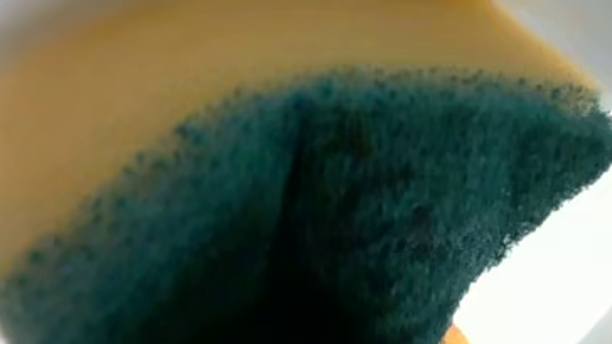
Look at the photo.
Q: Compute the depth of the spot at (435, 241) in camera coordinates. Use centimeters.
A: 7.2 centimeters
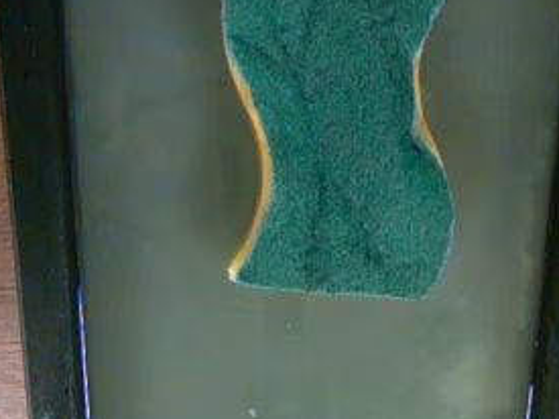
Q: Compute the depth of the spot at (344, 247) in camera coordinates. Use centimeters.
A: 22.1 centimeters
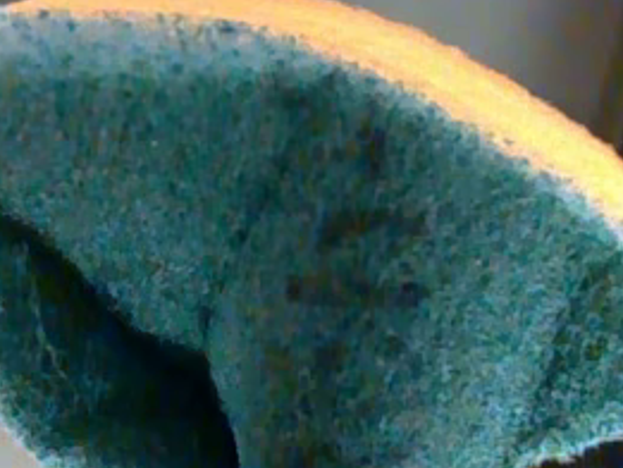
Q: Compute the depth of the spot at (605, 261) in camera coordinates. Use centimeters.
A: 6.5 centimeters
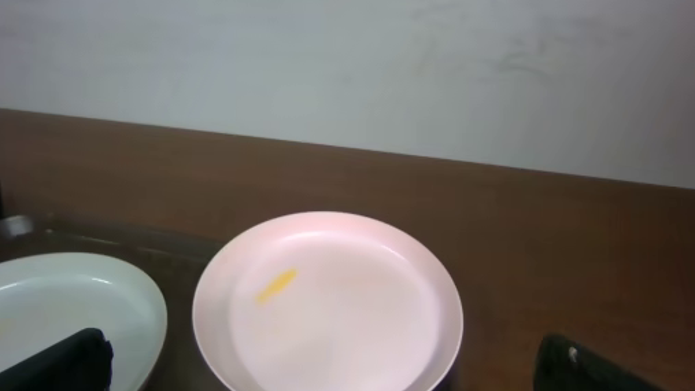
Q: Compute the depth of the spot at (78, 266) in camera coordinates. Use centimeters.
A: 34.0 centimeters
